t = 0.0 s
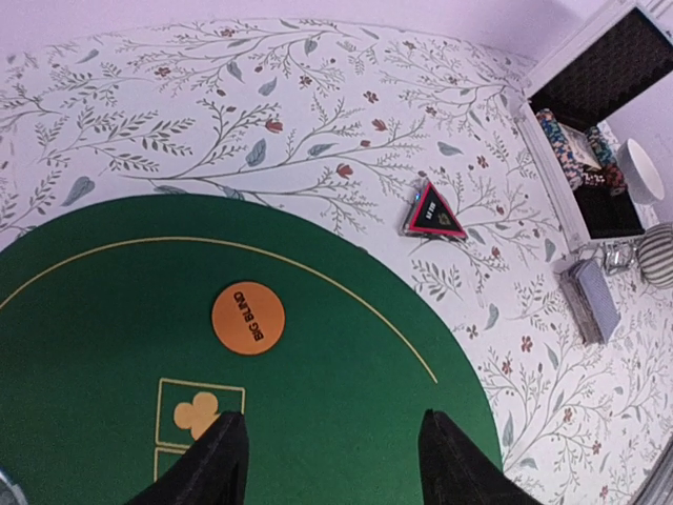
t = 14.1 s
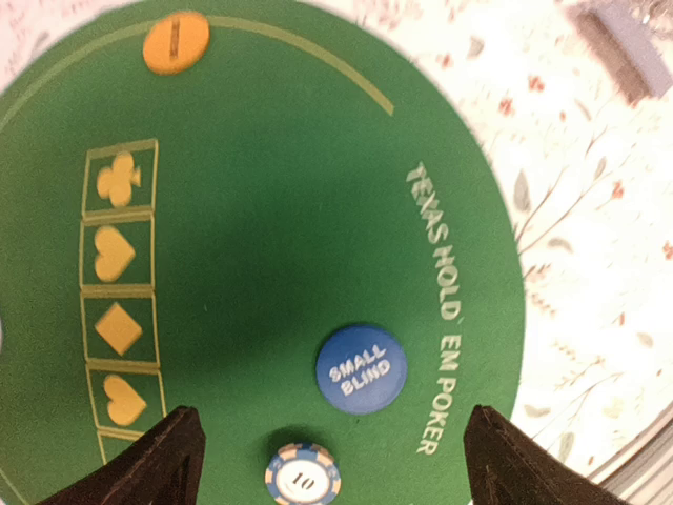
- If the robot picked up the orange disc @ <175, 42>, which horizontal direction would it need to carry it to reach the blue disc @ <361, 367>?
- Right
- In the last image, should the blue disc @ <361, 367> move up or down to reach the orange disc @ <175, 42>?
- Up
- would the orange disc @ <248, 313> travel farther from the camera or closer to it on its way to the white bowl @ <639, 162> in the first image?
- Farther
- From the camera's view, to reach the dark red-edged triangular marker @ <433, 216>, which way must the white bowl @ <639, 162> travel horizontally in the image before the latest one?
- Left
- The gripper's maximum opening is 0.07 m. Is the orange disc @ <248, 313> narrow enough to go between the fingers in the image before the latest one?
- Yes
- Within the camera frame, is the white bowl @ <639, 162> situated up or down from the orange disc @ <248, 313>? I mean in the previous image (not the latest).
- Up
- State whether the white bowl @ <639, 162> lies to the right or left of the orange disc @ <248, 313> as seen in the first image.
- Right
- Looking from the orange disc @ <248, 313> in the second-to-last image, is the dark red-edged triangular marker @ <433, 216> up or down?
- Up
